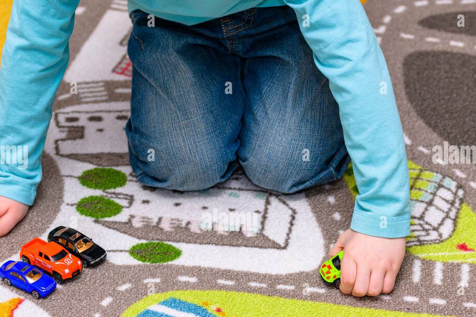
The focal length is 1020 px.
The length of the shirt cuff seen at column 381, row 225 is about 0.07 m.
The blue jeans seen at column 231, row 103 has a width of 0.28 m.
